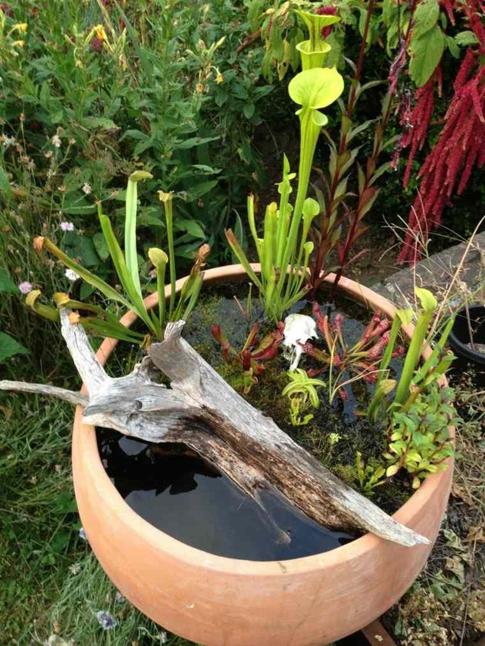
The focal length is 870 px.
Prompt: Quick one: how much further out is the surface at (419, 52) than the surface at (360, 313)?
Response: Approximately 0.9 ft

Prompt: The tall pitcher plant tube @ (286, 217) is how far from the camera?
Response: Approximately 4.3 ft

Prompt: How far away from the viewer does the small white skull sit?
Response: Approximately 4.4 ft

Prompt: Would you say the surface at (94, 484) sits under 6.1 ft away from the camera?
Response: Yes

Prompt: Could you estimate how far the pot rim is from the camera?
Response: Approximately 3.6 ft

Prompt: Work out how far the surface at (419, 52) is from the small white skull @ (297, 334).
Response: Approximately 2.5 ft

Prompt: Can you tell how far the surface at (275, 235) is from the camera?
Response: Approximately 4.4 ft

